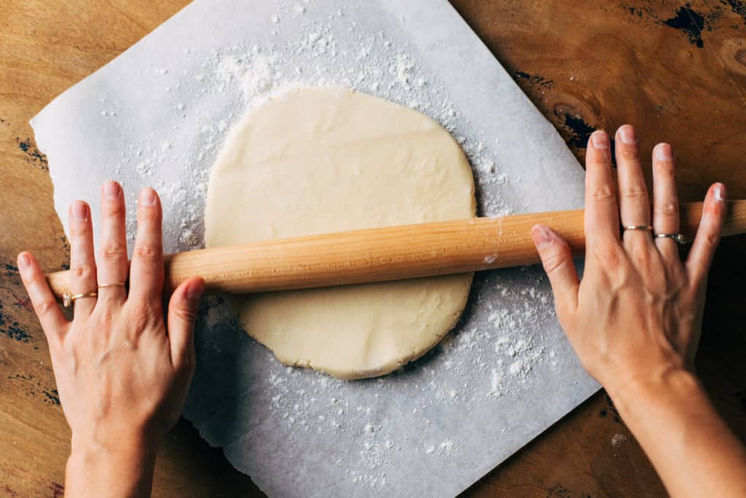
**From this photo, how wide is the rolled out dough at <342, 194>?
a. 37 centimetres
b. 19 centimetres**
b

